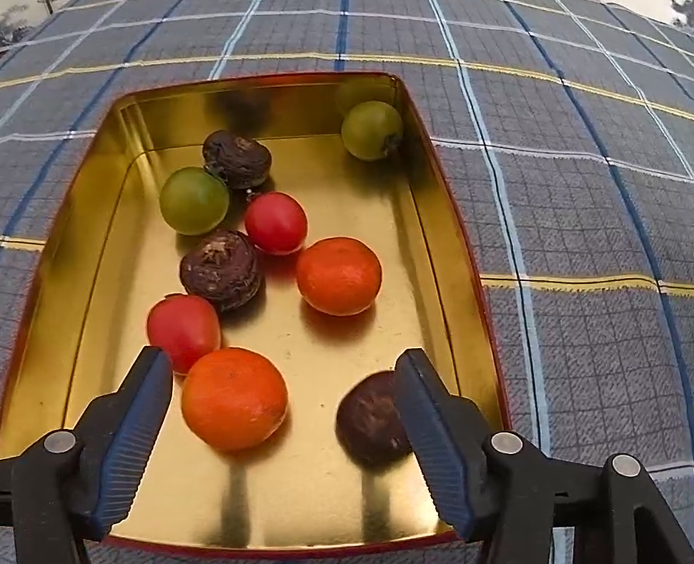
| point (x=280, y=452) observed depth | 16.6 cm. |
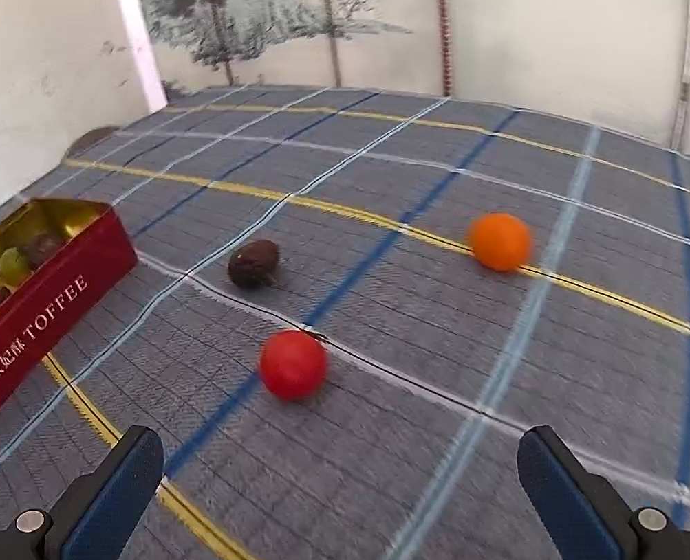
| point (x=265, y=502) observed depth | 15.1 cm. |
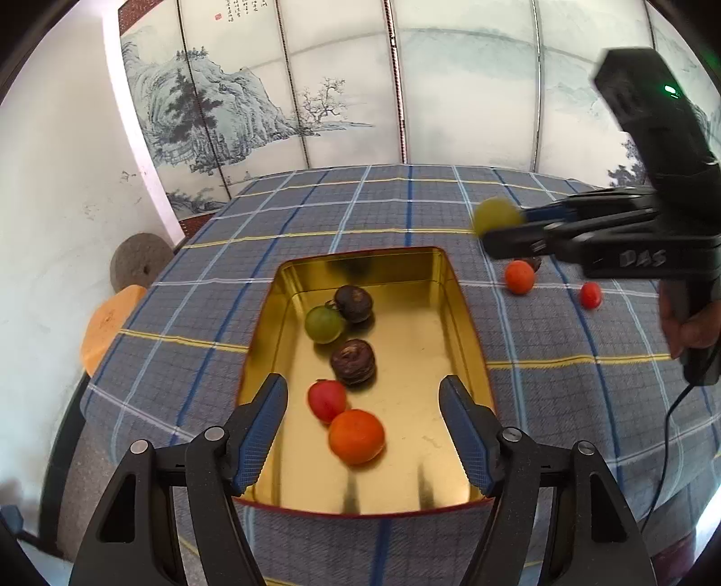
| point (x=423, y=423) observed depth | 19.7 cm. |
